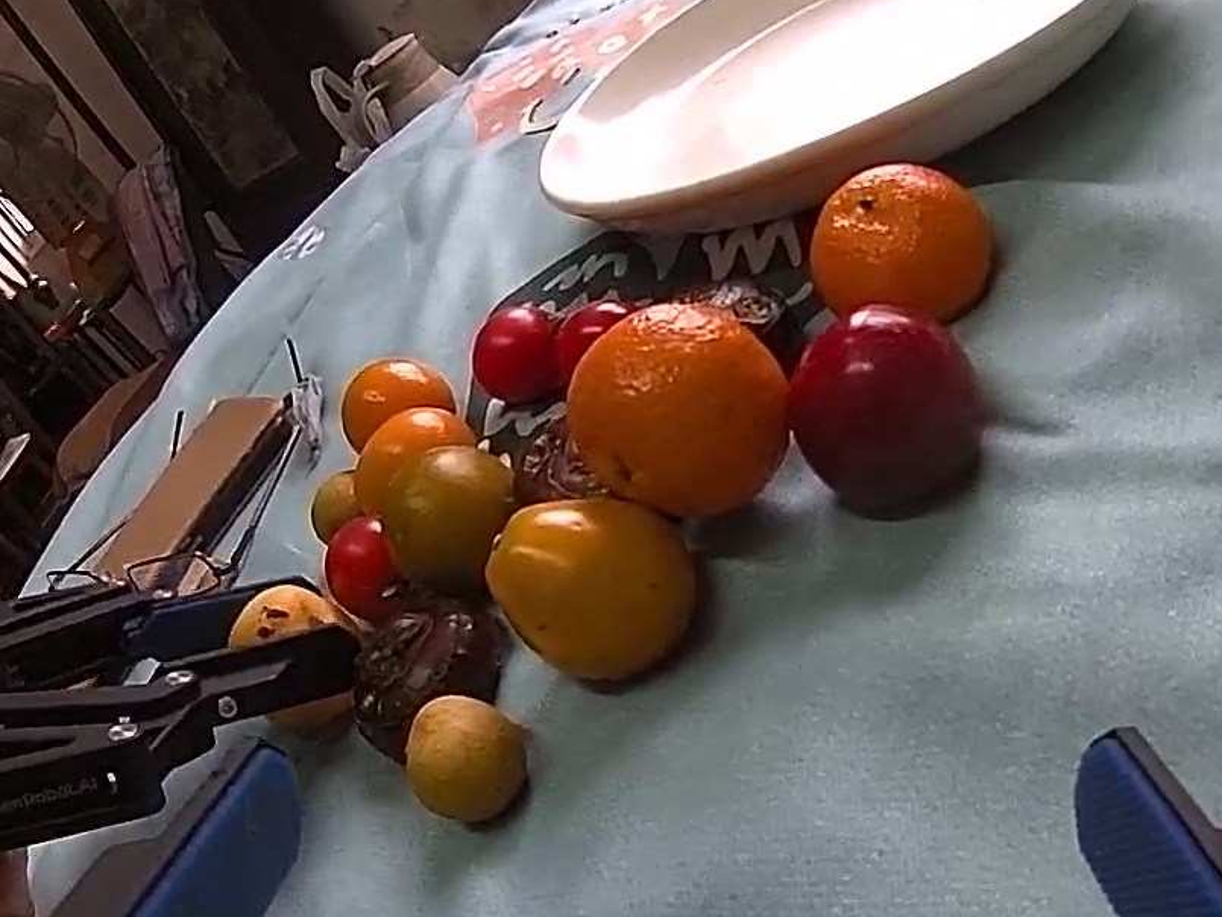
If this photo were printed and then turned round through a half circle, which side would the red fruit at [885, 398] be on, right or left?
left

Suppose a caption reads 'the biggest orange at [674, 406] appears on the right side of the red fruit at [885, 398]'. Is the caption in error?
yes

